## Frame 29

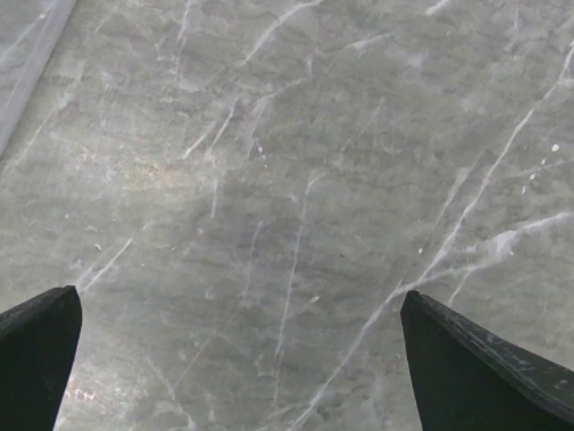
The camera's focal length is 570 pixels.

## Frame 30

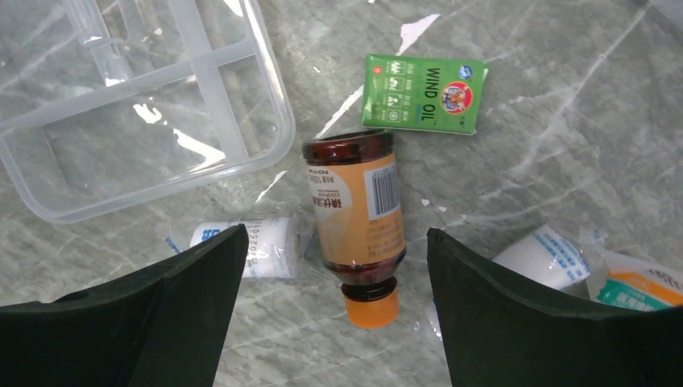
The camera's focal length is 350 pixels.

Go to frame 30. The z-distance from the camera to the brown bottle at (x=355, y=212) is 158 millimetres.
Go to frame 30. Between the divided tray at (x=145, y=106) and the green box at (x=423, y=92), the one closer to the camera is the green box.
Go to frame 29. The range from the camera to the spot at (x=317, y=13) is 303 millimetres.
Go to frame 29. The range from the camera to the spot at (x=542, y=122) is 321 millimetres.
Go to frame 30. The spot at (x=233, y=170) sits 200 millimetres from the camera.
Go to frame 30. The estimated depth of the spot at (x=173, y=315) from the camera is 88 millimetres.
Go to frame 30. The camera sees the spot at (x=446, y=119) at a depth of 172 millimetres.
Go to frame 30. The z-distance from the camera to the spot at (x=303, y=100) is 191 millimetres.
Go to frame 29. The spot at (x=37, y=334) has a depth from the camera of 120 millimetres.
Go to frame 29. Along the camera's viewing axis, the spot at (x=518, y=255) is 319 millimetres out.
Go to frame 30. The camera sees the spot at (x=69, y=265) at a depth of 225 millimetres.
